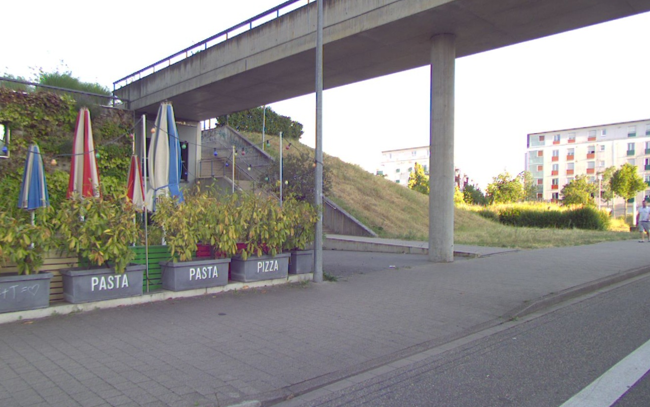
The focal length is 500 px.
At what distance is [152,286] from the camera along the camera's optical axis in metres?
7.27

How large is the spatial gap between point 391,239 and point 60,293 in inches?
525

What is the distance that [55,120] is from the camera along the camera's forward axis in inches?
723

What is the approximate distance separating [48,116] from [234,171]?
10223 millimetres

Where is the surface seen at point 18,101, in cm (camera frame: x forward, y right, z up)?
(1737, -1143, 366)

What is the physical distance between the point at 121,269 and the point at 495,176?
73.8 m

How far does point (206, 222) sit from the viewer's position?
309 inches

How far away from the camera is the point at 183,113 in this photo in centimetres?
2212

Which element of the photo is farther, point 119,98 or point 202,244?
point 119,98

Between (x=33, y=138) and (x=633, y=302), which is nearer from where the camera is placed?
(x=633, y=302)

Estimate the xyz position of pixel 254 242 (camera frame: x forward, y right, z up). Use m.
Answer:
(8.36, -1.22, -0.64)

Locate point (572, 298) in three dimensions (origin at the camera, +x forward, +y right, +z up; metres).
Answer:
(8.41, 3.93, -1.47)

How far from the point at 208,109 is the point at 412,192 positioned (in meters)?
14.9

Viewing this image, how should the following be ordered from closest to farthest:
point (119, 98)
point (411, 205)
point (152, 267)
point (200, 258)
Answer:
point (152, 267) < point (200, 258) < point (119, 98) < point (411, 205)

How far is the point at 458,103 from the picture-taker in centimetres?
1296

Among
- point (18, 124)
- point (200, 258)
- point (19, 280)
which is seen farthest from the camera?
point (18, 124)

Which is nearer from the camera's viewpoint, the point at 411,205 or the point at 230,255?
the point at 230,255

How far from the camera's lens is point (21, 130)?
17551 mm

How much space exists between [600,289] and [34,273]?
924cm

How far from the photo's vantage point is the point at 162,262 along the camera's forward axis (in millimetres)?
7290

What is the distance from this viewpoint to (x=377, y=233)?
795 inches

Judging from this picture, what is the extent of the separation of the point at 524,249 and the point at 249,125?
17.3 metres

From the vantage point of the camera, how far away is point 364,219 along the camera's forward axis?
2141cm
